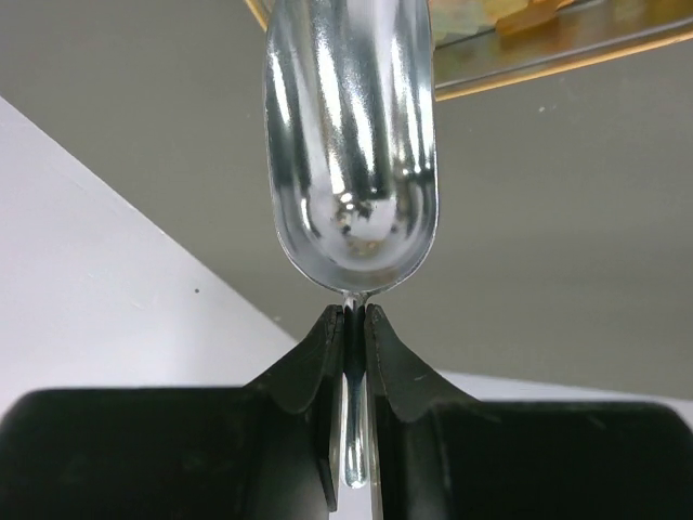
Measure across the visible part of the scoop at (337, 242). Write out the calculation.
Physical size ≈ 5.0 cm
Edges: (281, 245), (432, 239)
Size in the image = √((432 − 281)² + (245 − 239)²) = 151 px
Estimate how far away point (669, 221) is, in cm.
28.6
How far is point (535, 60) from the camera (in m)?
0.186
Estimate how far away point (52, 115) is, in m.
0.415
